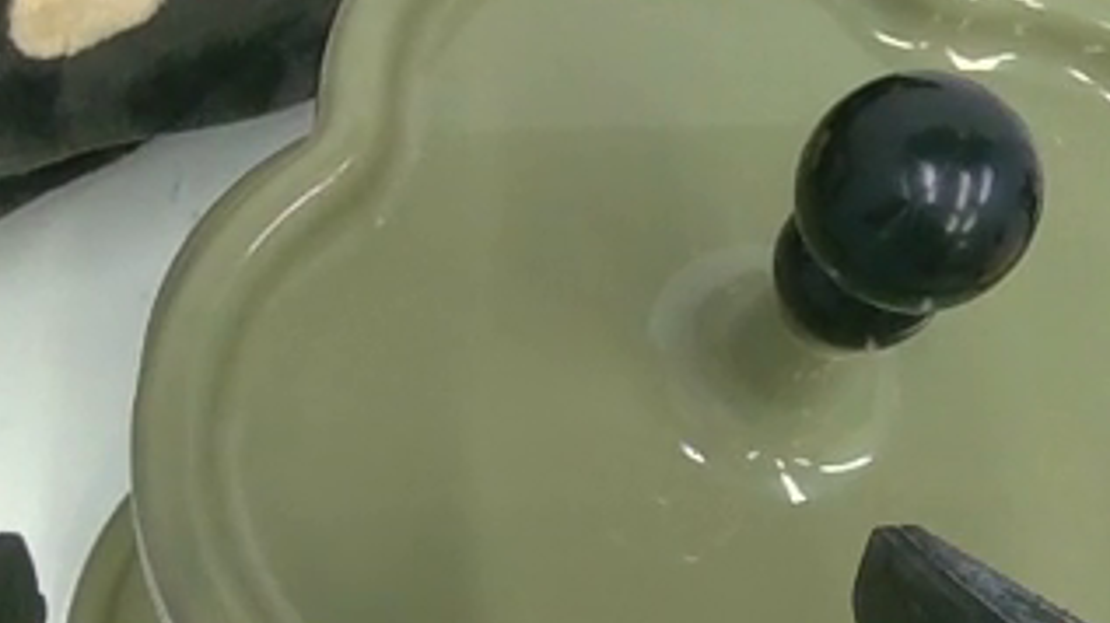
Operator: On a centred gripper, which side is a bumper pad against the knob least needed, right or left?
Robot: left
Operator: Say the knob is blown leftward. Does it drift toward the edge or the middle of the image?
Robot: the middle
